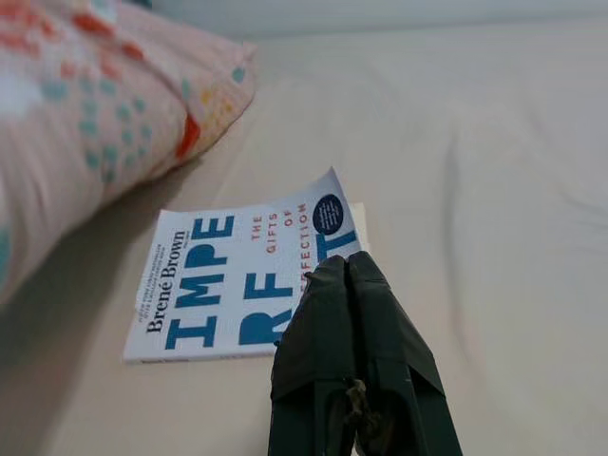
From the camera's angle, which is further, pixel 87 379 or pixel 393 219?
pixel 393 219

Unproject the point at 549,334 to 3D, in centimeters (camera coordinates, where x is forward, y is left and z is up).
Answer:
(26.4, -16.7, -7.4)

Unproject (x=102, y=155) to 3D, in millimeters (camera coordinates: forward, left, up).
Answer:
(326, 170, 59)

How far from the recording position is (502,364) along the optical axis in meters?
0.25

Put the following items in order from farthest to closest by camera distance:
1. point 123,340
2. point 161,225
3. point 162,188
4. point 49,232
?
point 162,188
point 161,225
point 123,340
point 49,232

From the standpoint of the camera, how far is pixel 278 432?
0.06 m

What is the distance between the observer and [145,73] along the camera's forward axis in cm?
41.7

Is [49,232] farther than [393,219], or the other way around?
[393,219]

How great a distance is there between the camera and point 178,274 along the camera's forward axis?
34.9cm

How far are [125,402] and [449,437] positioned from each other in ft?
0.94

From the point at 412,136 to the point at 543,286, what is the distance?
0.24m

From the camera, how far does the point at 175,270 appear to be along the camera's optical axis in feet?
1.16

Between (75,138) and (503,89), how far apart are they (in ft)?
1.70

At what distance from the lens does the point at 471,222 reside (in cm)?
35.1

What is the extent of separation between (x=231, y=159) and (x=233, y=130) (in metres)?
0.08

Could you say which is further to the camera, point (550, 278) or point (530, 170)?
point (530, 170)

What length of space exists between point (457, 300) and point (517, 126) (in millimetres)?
275

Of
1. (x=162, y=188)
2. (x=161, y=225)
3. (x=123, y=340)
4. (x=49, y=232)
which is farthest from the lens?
(x=162, y=188)

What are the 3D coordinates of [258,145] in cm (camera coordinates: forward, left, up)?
(51.5, 6.0, 10.6)

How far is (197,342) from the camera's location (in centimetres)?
30.2

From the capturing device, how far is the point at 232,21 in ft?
2.87

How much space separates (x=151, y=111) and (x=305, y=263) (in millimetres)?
229

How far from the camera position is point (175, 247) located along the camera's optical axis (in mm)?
368
